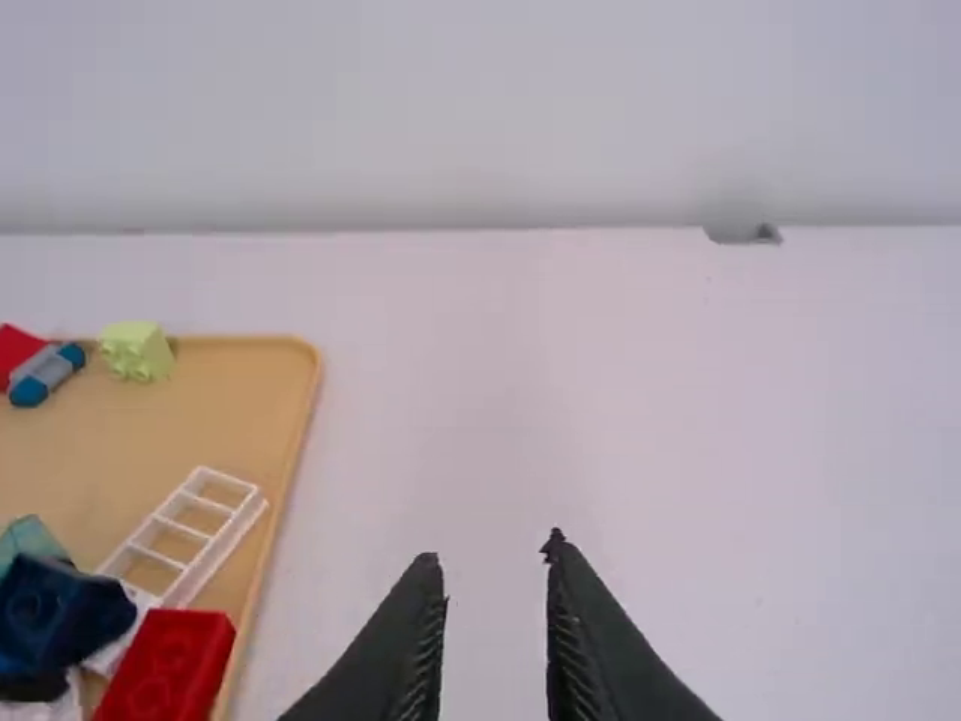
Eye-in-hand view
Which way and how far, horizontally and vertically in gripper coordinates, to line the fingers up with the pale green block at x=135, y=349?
Move 21.7 cm to the left and 7.3 cm down.

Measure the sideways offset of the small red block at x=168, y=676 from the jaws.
My estimate is 11.9 cm to the left.

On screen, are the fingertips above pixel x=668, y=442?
No.

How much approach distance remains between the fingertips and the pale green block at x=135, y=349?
25.1 cm from the fingertips.

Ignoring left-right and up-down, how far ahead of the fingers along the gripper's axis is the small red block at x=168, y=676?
Looks like 7.1 cm.

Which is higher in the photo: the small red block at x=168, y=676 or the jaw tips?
In the photo, the jaw tips appear higher than the small red block at x=168, y=676.

